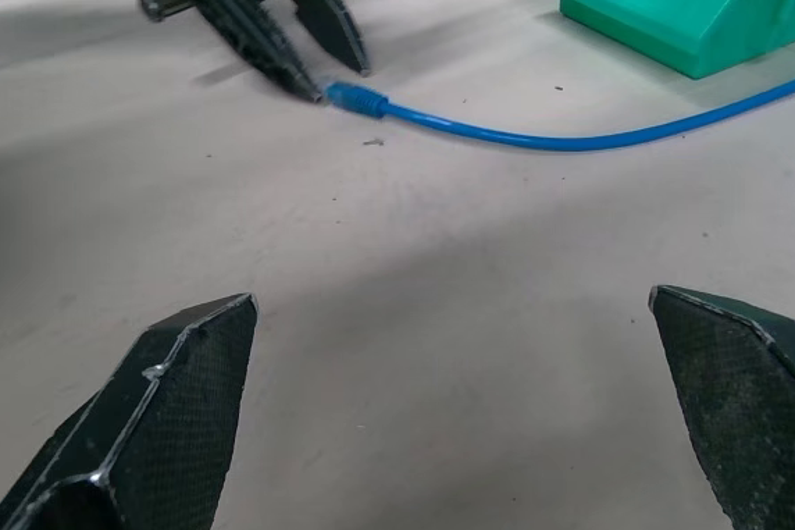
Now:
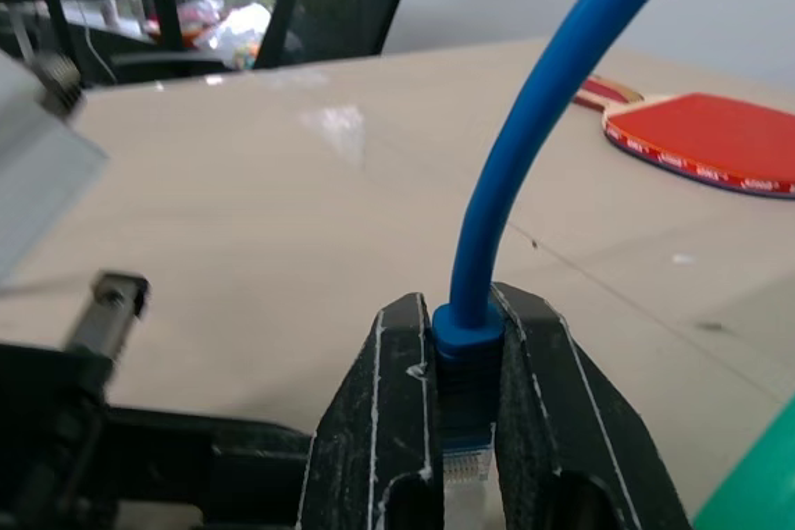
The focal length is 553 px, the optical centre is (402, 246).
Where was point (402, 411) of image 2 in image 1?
on the gripper
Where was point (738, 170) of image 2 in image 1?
out of view
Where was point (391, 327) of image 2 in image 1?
on the gripper
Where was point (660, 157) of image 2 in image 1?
out of view
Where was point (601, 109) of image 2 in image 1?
out of view
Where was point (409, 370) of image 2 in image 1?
on the gripper
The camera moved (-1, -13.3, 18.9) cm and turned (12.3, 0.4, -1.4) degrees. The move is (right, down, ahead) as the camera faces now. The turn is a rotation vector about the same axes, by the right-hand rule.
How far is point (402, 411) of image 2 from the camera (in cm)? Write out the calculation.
Match in image 1: it moves with the camera, so can't triangulate
Depth ≈ 6.4 cm
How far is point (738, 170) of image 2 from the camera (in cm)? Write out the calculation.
Match in image 1: out of view, so can't triangulate
Depth ≈ 33.7 cm
